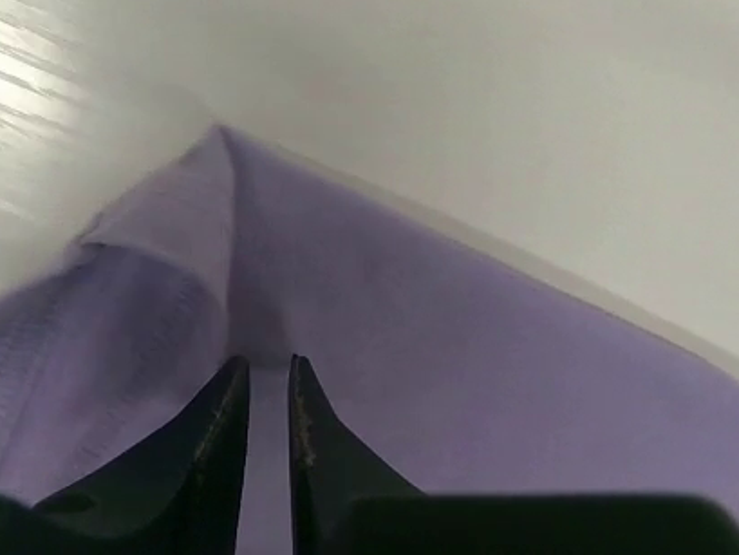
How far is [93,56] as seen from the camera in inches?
5.04

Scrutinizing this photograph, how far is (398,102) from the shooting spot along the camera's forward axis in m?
0.149

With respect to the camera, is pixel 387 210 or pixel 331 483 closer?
pixel 331 483

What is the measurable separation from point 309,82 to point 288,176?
1.9 centimetres

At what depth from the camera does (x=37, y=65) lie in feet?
0.411

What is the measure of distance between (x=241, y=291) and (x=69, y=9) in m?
0.064

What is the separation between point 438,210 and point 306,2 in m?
0.051

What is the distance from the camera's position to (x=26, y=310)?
5.41 inches

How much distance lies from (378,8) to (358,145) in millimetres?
27

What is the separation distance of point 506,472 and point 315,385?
81 mm

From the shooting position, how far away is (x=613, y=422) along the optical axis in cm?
19.2

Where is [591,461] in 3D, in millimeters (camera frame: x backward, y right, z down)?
(-194, 59, 49)

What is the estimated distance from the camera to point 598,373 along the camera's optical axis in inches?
7.29

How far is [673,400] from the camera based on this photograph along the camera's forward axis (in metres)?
0.195

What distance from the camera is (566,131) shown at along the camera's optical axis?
0.533 feet

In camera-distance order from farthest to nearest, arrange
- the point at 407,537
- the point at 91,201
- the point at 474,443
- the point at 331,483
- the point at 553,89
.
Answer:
the point at 474,443 → the point at 553,89 → the point at 91,201 → the point at 331,483 → the point at 407,537

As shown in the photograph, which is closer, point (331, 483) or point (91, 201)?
point (331, 483)

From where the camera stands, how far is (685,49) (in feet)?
0.545

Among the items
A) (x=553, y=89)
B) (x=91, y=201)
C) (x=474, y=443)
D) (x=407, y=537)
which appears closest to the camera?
(x=407, y=537)

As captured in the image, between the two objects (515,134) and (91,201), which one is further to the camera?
(515,134)

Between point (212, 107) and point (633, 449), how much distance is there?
14.2 cm

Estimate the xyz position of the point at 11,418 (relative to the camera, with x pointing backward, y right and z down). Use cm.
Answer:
(-14.1, -7.5, 2.9)

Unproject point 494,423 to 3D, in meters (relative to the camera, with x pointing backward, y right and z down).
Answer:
(-0.181, 0.031, 0.037)
